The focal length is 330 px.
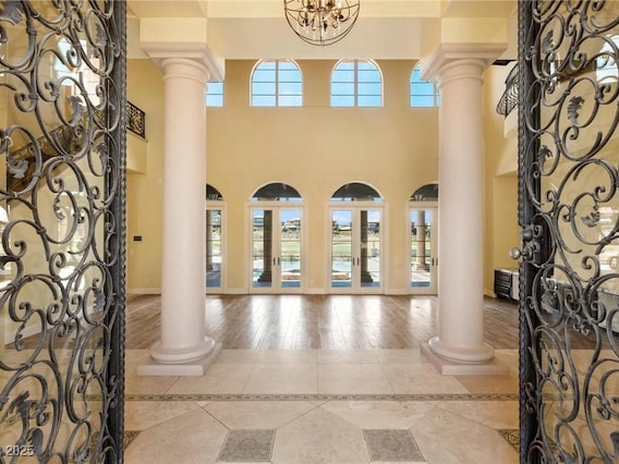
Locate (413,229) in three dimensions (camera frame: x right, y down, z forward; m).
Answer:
(2.63, -0.07, 8.15)

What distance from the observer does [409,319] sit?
5.51 m

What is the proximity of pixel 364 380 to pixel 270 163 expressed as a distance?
6.23 metres

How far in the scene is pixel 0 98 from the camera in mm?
1208

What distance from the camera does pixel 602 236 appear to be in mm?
1363

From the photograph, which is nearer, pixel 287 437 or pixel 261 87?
pixel 287 437

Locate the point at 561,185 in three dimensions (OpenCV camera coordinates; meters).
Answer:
(1.06, -0.20, 1.34)

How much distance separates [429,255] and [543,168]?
7.06m

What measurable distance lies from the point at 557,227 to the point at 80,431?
7.53ft

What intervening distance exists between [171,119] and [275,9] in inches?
57.1

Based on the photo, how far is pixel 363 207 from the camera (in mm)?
8172

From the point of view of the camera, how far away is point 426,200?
8096 millimetres

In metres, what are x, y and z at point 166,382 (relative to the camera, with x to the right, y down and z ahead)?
(-1.28, 1.36, 2.99)

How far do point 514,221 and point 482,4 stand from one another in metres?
5.74

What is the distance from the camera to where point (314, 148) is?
8188mm

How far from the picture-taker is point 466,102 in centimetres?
314

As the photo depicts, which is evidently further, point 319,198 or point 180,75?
point 319,198

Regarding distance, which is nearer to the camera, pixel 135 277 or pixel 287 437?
pixel 287 437

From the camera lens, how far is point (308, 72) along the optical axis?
827cm

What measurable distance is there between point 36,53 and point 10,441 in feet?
4.70

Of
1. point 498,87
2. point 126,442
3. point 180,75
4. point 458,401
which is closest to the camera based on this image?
point 126,442

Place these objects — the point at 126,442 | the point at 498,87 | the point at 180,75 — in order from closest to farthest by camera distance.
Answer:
the point at 126,442, the point at 180,75, the point at 498,87

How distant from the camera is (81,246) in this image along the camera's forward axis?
1541mm
